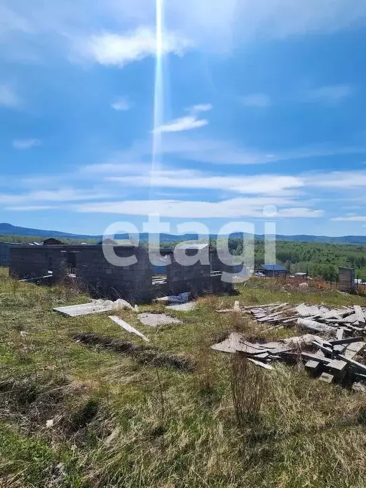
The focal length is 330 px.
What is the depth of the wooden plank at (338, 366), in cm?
478.5
